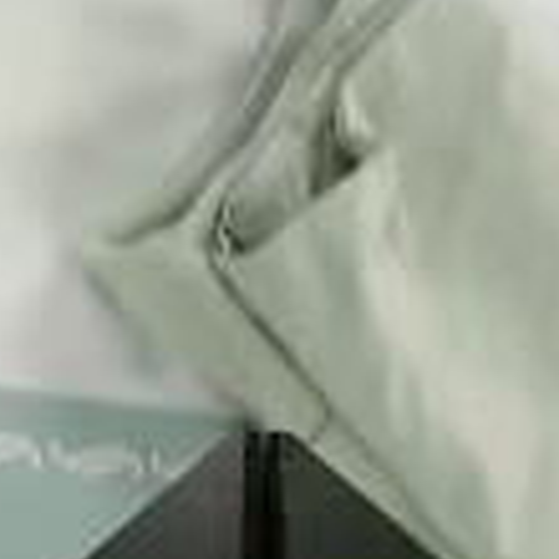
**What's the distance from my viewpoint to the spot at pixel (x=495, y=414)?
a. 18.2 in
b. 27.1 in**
a

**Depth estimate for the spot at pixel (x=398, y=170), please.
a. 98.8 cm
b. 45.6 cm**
b

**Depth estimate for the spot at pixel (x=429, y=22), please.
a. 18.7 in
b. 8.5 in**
a

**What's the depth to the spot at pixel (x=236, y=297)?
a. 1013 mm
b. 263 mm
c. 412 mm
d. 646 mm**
c

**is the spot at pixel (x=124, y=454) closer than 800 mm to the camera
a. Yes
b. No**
a

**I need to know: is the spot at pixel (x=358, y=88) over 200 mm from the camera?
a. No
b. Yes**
b

